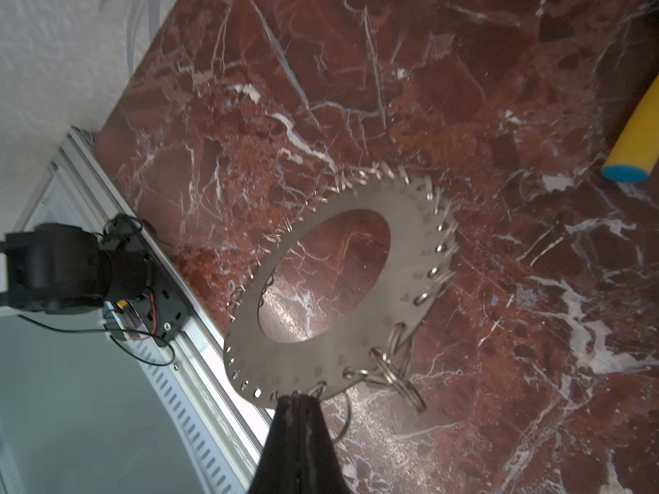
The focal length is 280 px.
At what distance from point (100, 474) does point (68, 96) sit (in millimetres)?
570

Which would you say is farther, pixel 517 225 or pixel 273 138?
pixel 273 138

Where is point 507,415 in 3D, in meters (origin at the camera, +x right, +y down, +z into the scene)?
(0.151, 0.136, 0.259)

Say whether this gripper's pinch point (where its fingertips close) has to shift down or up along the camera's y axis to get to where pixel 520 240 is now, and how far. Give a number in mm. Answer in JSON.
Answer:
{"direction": "up", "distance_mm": 57}

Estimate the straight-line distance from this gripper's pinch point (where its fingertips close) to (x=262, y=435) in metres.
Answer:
0.274

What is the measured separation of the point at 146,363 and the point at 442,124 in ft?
1.492

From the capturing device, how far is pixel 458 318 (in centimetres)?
27.4

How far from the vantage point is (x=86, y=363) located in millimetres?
395

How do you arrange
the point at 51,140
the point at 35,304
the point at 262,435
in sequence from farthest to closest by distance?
the point at 51,140, the point at 262,435, the point at 35,304

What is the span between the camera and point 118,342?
0.380 meters

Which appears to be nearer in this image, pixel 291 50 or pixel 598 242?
pixel 598 242

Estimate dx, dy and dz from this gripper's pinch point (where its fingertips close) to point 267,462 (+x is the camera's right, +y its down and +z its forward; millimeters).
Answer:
(-4, -4, -31)

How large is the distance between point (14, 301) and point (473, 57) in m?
0.486

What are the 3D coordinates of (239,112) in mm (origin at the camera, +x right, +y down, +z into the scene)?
(-122, -167, 359)

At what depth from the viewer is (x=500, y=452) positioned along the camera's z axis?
25.7 cm

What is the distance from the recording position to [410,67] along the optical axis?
1.001 ft

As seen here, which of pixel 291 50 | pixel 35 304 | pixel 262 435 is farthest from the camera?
pixel 291 50

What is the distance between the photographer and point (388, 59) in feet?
1.024

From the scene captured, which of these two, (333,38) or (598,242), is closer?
(598,242)

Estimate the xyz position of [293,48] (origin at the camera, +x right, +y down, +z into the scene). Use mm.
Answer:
(-47, -230, 344)

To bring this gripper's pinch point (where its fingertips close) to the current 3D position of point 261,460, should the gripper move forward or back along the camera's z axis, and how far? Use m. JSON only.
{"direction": "back", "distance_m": 0.029}

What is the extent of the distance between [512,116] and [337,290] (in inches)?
8.81

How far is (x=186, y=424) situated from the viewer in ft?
1.106

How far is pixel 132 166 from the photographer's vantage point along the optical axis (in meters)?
0.406

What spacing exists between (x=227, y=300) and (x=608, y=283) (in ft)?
1.194

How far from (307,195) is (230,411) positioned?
0.260m

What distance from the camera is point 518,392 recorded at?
0.846 feet
